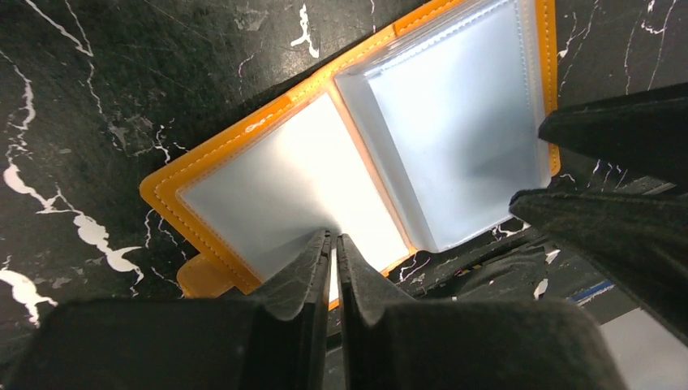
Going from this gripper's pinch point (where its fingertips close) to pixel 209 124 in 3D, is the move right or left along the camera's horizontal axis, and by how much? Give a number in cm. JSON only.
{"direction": "left", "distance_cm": 4.1}

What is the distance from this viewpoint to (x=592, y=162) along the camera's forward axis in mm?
190

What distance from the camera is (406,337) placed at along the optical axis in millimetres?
37

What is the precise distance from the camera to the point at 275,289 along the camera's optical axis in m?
0.086

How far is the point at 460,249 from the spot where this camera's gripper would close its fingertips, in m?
0.084

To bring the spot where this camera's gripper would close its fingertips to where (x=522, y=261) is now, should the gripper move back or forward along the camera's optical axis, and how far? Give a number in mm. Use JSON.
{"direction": "forward", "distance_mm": 74}

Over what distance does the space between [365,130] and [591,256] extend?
86mm

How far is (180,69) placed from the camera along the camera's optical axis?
0.107 meters

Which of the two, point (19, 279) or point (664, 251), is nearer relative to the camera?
point (664, 251)

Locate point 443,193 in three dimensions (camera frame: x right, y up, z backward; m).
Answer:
(0.043, 0.002, -0.144)

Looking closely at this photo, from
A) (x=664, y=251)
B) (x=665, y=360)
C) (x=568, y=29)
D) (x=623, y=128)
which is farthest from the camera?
(x=665, y=360)

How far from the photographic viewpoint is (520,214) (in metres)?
0.120

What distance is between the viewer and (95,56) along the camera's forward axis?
3.88 inches

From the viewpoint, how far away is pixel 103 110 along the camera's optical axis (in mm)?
106

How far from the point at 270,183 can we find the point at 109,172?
5.3 centimetres

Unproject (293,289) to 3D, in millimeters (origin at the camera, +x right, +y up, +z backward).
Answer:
(-11, -22, -86)

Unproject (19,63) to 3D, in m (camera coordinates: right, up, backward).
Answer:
(-0.086, 0.036, -0.094)

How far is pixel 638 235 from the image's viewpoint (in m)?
0.094

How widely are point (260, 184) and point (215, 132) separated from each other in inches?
0.94

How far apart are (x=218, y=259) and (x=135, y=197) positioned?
0.124 ft

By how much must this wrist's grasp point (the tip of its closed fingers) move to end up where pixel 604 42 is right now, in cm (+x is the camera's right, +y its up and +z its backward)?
(12.0, 8.6, -0.3)

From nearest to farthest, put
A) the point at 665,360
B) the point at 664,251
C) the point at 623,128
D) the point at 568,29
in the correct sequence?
the point at 664,251
the point at 623,128
the point at 568,29
the point at 665,360

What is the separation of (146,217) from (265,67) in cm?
6.9

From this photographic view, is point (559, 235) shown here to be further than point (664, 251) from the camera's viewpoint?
Yes

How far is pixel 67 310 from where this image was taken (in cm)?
3.3

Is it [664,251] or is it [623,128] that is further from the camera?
[623,128]

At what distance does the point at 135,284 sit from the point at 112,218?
32mm
